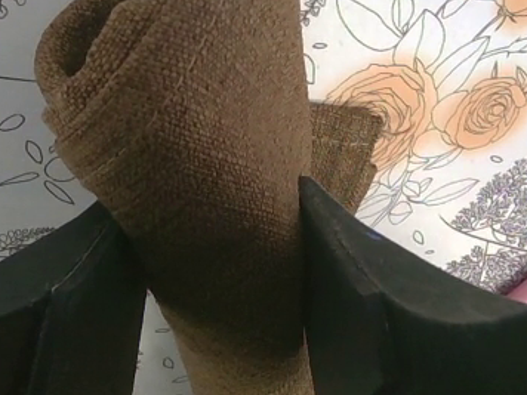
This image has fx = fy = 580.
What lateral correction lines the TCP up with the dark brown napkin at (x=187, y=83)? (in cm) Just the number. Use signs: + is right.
-0.5
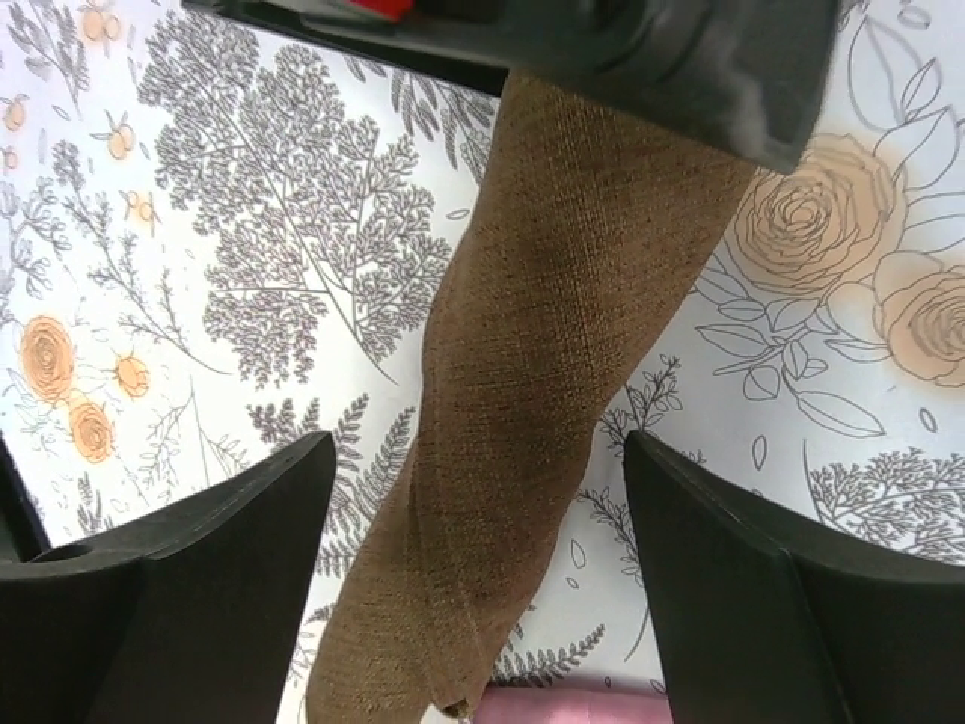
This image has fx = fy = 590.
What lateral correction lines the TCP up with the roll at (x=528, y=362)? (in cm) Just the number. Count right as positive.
+1.2
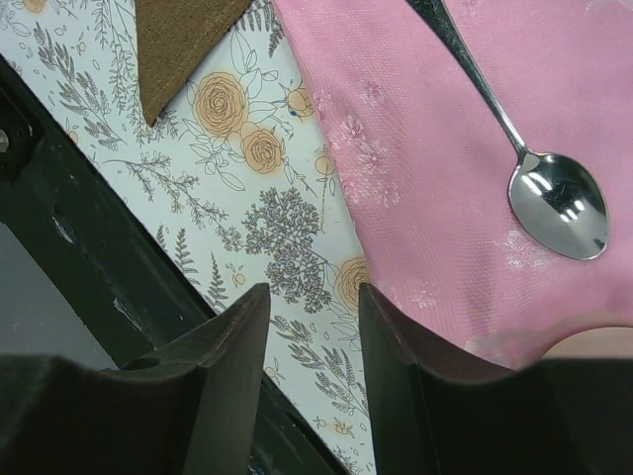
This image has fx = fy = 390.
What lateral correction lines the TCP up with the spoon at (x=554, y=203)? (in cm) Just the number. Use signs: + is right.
+11.0
